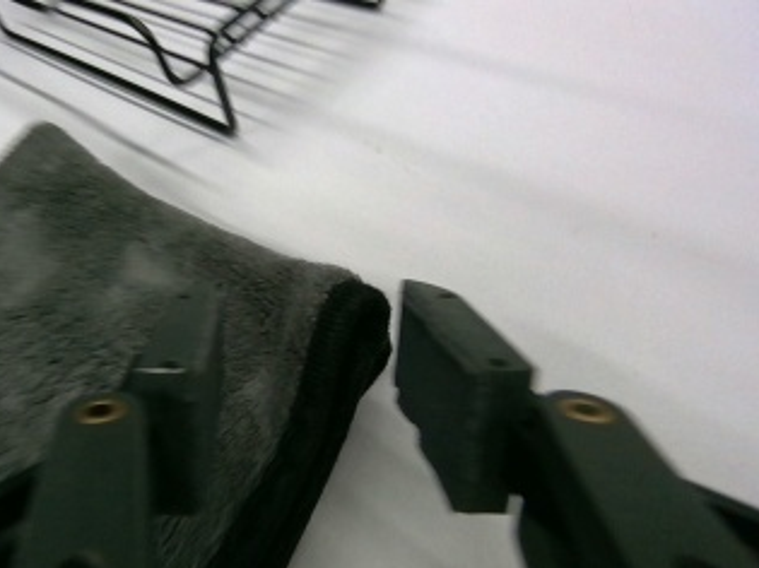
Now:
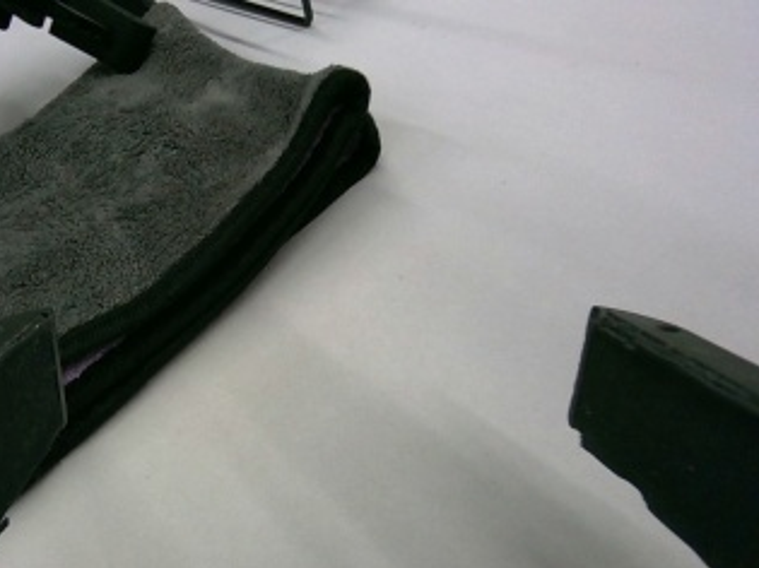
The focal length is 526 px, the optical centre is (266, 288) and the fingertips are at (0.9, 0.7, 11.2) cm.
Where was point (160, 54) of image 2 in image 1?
[49, 206]
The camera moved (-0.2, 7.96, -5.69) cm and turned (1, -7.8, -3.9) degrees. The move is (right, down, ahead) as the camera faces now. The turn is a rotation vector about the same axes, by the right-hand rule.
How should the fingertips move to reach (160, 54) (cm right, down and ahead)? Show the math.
Match in image 1: (49, 206)
Lens distortion: small
Corrected for the turn = (49, 206) rotated by (-1, 7.8, 3.9) degrees = (135, 207)
Disparity in y = 207 − 54 = 153 px
Pixels from centre = 207 − 288 = -81 px
Depth = (focal length × move down − pixels from centre × move ahead) ÷ disparity = (526 × 7.96 − (-81) × (-5.69)) ÷ 153 = (4186.96 − 460.89) ÷ 153 = 3726.07 ÷ 153 = 24.4 cm
Right of the camera ≈ -5.0 cm
Down from the camera ≈ -11.0 cm
From the fingertips = (right, down, depth) − fingertips = (-5.0, -11.0, 24.4) − (0.9, 0.7, 11.2) = (-5.9, -11.7, 13.2) cm
Would closing now pinch that exact spot? no
